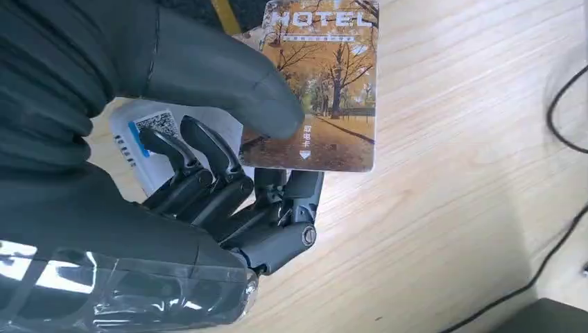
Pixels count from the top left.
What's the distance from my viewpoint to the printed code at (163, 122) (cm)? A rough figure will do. About 18 cm
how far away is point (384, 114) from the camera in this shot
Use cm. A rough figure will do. About 24 cm
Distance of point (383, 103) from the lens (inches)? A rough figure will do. About 9 in
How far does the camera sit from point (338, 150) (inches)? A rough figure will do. About 5 in
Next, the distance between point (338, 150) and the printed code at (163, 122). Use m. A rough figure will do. About 0.11 m
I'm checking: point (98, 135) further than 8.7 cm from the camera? Yep
